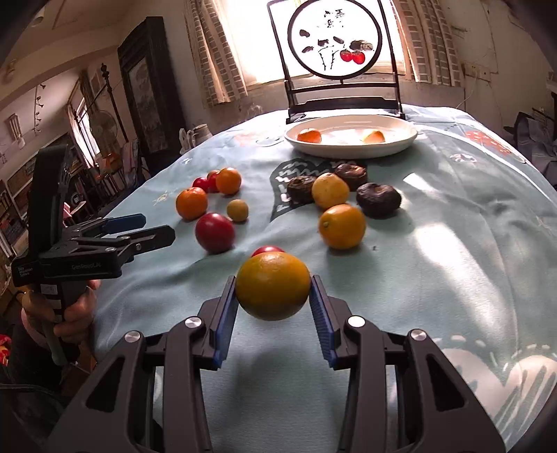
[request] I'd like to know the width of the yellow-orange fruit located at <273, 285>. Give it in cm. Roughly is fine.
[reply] 4 cm
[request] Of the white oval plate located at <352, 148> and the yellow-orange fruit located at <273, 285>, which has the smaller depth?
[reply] The yellow-orange fruit
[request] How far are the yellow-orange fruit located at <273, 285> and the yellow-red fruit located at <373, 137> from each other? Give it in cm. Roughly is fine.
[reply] 29 cm
